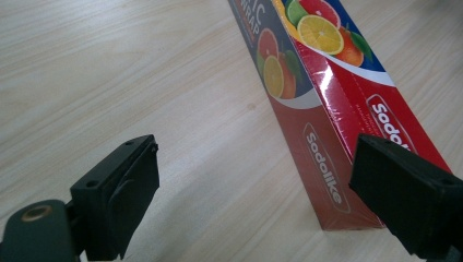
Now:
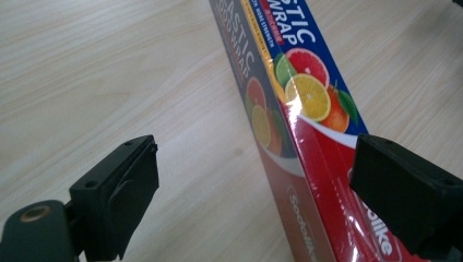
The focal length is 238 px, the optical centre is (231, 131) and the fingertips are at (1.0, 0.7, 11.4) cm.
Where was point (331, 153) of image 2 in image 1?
[348, 82]
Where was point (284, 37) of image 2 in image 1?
out of view
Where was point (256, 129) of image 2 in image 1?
[268, 82]
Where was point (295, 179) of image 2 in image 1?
[312, 113]
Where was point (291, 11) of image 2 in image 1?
out of view
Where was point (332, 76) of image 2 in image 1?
[343, 20]
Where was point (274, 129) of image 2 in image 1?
[288, 71]
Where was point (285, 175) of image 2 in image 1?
[301, 115]
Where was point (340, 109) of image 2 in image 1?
[353, 47]
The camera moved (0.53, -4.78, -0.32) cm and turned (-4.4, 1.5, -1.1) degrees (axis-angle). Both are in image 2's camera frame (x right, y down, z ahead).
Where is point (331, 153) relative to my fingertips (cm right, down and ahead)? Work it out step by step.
In image 1: (348, 82)
Lens distortion: small
Without the rotation = (348, 82) rotated by (4.4, -1.5, 1.1) degrees = (344, 66)
Shift in y = 66 - 153 = -87 px
Pixels from centre = 66 - 131 = -65 px
Depth = (focal length * move down - pixels from centre * move ahead) / shift = (238 * (-4.78) - (-65) * (-0.32)) / (-87) = (-1137.64 - 20.8) / (-87) = -1158.44 / (-87) = 13.3 cm
Right of the camera = (x - centre x) * depth / focal length = (331 - 231) * 13.3 / 238 = 5.6 cm
Down from the camera = (y - centre y) * depth / focal length = (153 - 131) * 13.3 / 238 = 1.2 cm
From the fingertips = (right, down, depth) - fingertips = (5.6, 1.2, 13.3) - (1.0, 0.7, 11.4) = (4.6, 0.5, 1.9) cm
Would closing now pinch that exact spot? no
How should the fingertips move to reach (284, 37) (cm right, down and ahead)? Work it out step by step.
In image 1: out of view, so can't triangulate
Estimated depth ≈ 15.3 cm
Right of the camera = (x - centre x) * depth / focal length = (284 - 231) * 15.3 / 238 = 3.4 cm
Down from the camera = (y - centre y) * depth / focal length = (37 - 131) * 15.3 / 238 = -6.0 cm
From the fingertips = (right, down, depth) - fingertips = (3.4, -6.0, 15.3) - (1.0, 0.7, 11.4) = (2.4, -6.7, 3.9) cm
Would closing now pinch that exact spot? no
